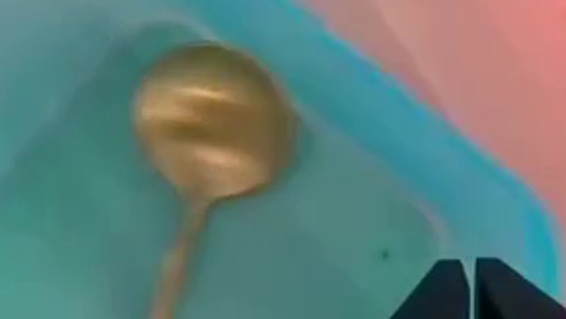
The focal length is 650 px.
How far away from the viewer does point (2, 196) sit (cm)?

~18.6 centimeters

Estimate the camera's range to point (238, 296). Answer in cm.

~17.6 centimeters

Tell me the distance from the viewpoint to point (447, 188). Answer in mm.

~173 millimeters

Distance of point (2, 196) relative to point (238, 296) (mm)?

~67 millimeters

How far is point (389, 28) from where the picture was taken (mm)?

~179 millimeters

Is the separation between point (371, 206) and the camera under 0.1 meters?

No

